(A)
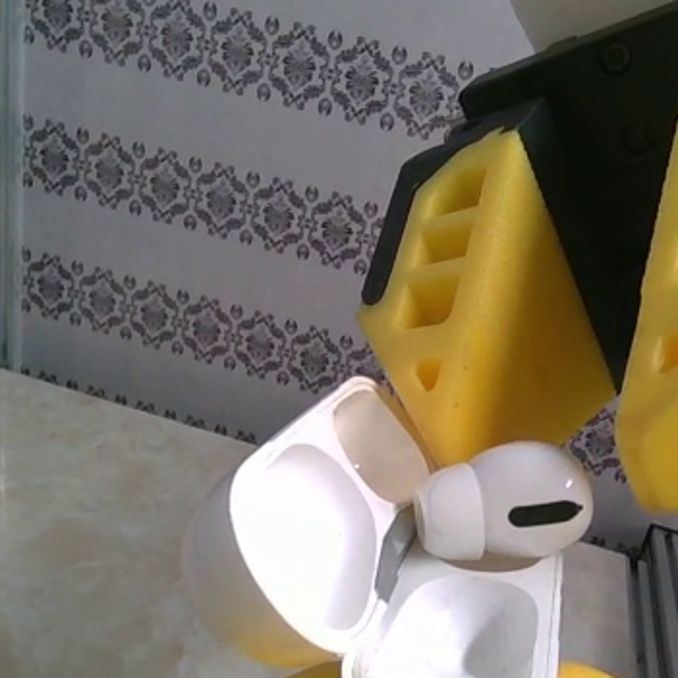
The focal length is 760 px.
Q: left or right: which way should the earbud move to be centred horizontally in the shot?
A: left
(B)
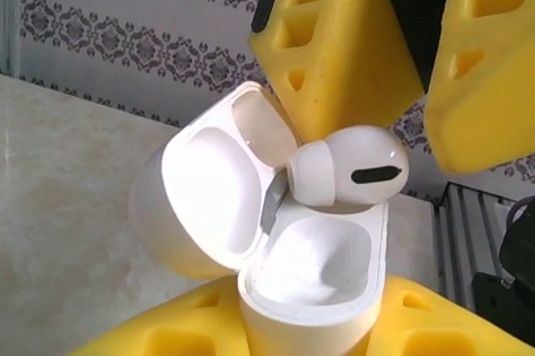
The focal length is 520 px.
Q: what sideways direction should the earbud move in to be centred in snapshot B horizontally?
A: left
